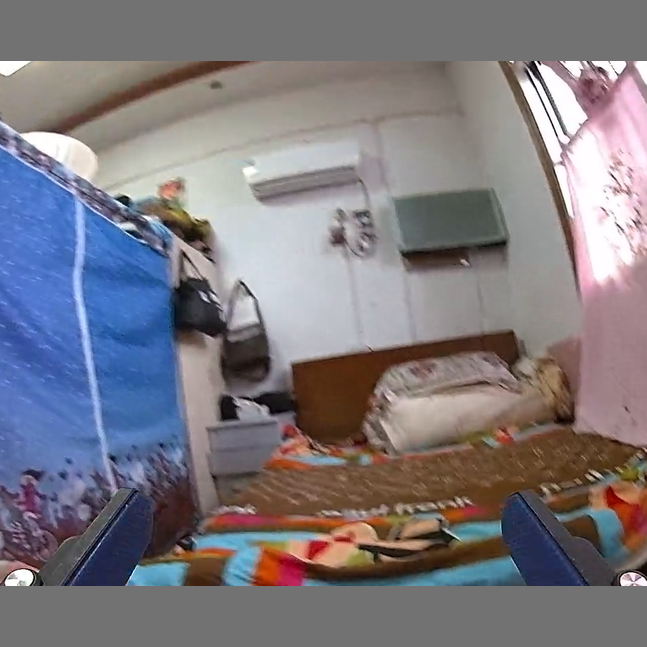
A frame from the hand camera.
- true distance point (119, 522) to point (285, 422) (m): 2.3
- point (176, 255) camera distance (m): 2.1
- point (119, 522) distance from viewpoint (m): 0.1
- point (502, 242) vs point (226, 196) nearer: point (502, 242)
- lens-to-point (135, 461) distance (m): 1.3
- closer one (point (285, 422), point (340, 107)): point (285, 422)
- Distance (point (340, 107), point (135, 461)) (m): 2.8
